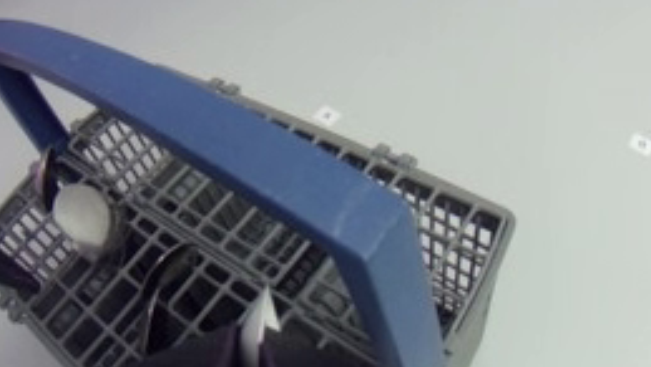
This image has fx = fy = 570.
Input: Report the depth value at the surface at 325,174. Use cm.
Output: That's 11.9 centimetres.
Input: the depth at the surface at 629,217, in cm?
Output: The surface at 629,217 sits about 32.8 centimetres away.
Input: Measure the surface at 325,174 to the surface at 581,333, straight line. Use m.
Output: Estimated: 0.241 metres.
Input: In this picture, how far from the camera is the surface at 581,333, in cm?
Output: 29.1 centimetres from the camera.
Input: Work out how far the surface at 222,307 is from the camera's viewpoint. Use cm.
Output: About 20.8 centimetres.
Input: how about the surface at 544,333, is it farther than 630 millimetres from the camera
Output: no
